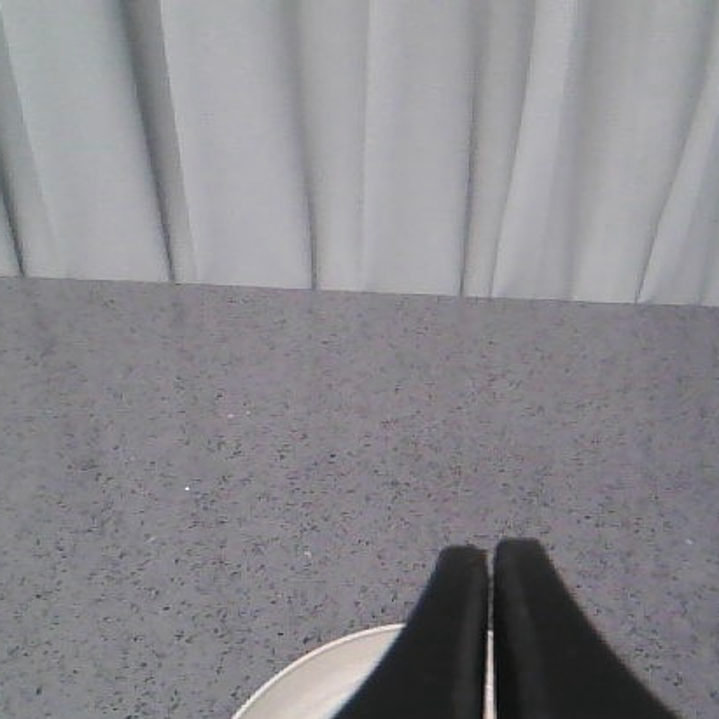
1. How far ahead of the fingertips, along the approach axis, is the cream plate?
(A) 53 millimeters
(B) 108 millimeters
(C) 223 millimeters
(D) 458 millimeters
(C)
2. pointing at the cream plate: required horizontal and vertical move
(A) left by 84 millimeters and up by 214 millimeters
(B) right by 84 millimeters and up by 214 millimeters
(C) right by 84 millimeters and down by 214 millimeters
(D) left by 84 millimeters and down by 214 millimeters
(D)
